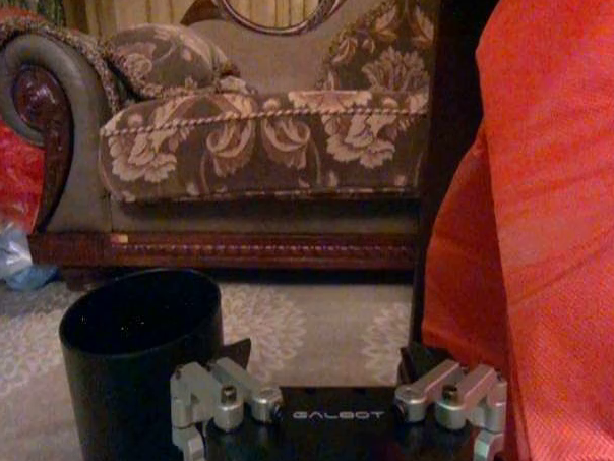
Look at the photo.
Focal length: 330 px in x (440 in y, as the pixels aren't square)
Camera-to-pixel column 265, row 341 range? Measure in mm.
In camera coordinates, pixel column 265, row 341 has a depth of 902 millimeters.
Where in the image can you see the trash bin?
column 139, row 361
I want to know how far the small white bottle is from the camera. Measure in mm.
I can't spot any small white bottle.
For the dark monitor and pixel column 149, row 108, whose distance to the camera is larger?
This photo doesn't show any dark monitor.
